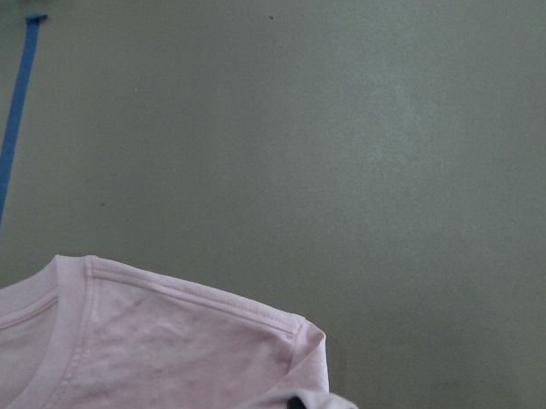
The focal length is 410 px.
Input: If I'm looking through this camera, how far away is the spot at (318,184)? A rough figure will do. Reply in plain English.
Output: It's 26 cm away.
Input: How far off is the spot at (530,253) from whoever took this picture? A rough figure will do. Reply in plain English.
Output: The depth is 23 cm.
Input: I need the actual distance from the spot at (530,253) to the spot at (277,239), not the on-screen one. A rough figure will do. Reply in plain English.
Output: Roughly 14 cm.
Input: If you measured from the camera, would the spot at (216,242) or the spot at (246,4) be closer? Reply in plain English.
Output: the spot at (216,242)
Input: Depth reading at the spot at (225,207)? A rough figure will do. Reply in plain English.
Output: It's roughly 26 cm from the lens.
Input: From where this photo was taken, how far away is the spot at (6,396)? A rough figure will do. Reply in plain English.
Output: It's 24 cm away.
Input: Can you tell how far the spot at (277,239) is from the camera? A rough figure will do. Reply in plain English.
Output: Approximately 25 cm.
